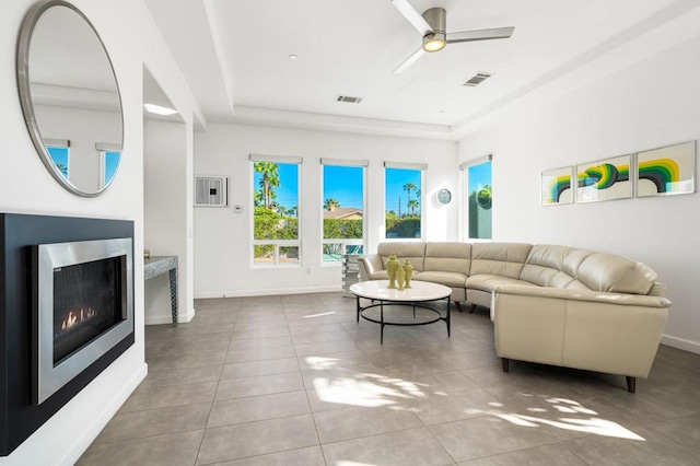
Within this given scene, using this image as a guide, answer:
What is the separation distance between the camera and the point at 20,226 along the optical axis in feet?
4.01

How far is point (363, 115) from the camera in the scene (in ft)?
18.0

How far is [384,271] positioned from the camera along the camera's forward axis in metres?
4.95

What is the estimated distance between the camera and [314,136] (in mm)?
5824

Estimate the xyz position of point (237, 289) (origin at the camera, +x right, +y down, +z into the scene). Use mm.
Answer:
(-1829, 919, 5512)

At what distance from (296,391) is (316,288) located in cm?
351

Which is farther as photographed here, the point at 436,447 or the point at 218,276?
the point at 218,276

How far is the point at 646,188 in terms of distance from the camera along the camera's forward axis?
338cm

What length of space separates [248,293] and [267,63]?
11.4 ft

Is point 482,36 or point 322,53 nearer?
point 482,36

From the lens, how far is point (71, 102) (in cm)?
163

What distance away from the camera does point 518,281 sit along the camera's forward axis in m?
4.31

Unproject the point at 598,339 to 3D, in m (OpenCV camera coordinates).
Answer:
(1.71, 0.73, 2.32)

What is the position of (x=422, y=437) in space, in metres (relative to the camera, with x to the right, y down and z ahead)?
(0.39, 1.10, 1.82)

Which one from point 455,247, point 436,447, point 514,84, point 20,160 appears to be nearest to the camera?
point 20,160

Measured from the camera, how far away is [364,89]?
14.6 ft

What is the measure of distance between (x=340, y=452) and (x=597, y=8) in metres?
3.76

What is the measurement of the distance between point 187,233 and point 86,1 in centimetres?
266

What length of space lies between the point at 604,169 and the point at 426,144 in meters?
3.14

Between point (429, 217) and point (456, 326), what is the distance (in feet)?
9.76

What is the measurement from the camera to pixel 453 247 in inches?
206

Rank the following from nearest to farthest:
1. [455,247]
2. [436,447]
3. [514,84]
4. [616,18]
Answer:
[436,447] < [616,18] < [514,84] < [455,247]

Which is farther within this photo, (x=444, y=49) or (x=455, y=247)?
(x=455, y=247)
